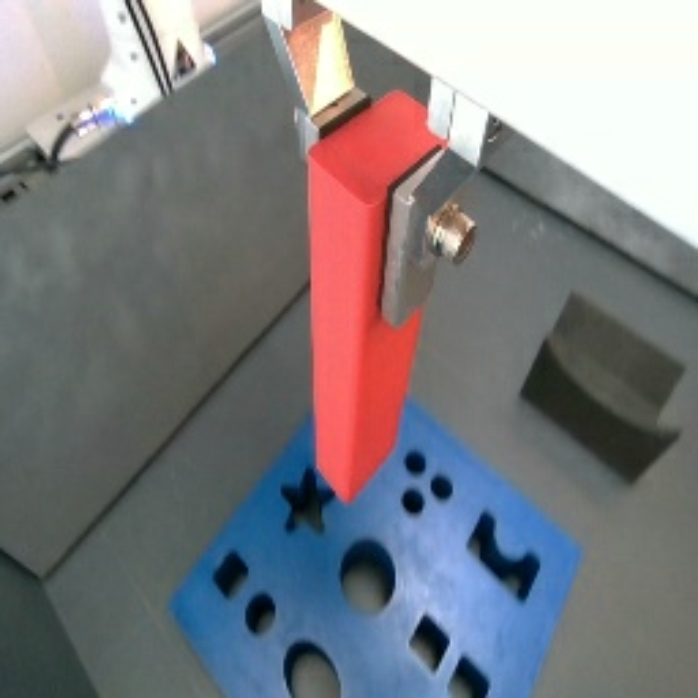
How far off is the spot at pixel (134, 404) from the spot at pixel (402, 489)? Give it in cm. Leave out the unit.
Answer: 26.2
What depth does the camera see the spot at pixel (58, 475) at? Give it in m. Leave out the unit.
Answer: 0.378
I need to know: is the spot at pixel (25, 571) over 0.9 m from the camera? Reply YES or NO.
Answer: NO
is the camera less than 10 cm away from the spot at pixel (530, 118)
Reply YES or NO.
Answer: YES
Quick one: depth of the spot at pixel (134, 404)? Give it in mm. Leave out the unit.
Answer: 414
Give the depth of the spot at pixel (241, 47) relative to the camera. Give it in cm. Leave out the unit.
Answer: 46.4
